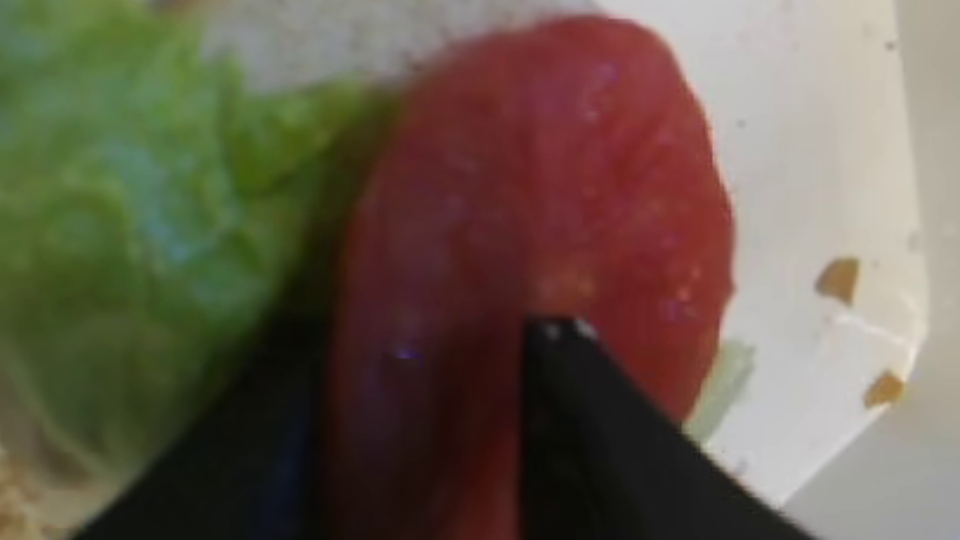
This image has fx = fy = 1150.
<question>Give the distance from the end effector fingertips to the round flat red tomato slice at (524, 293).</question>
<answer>15 millimetres</answer>
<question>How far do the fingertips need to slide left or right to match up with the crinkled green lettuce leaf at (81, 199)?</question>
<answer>31 millimetres left</answer>
